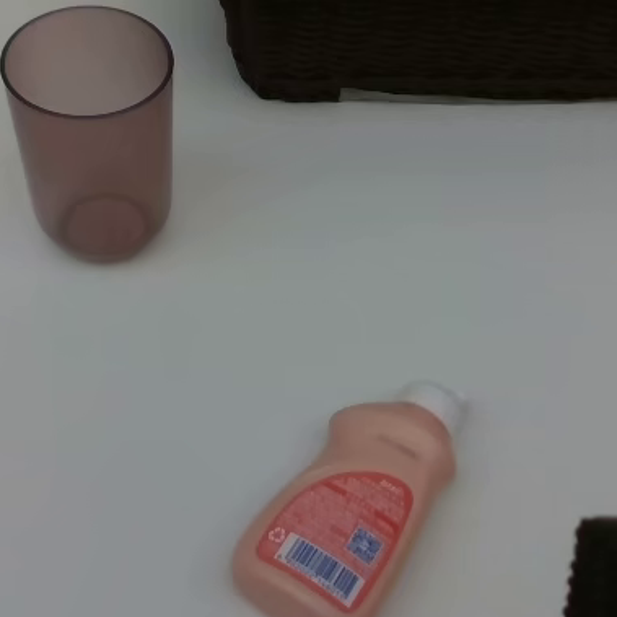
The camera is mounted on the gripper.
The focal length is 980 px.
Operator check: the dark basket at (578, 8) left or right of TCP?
right
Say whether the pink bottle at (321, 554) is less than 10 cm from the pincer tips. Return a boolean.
false
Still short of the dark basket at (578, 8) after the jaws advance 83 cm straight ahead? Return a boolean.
false
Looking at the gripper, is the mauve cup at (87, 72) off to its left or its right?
left
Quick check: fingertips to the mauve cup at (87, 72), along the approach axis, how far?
345 mm
